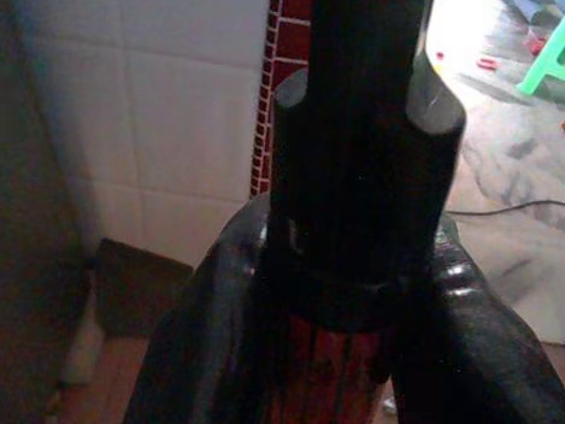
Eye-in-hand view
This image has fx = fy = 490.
### At what distance from the camera does the red handle at (319, 417) appear?
Options: 9 cm | 15 cm | 3 cm | 5 cm
9 cm

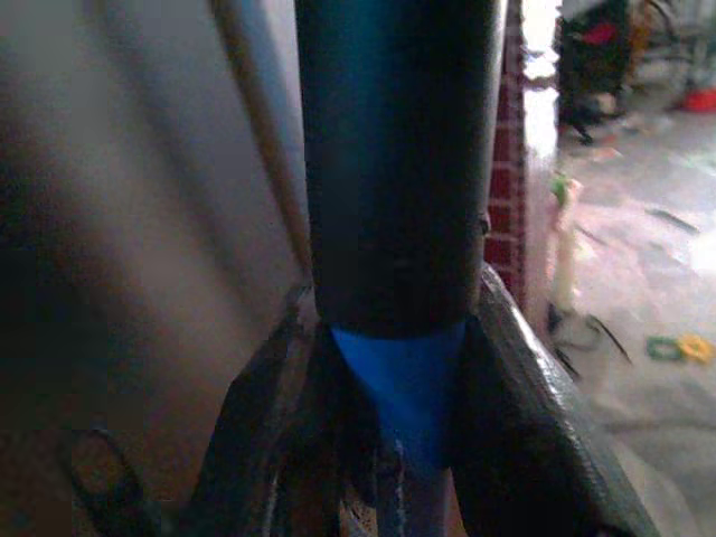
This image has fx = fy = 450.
### At what distance from the camera does the blue handle at (402, 393) appear?
Options: 7 cm | 11 cm | 4 cm
7 cm

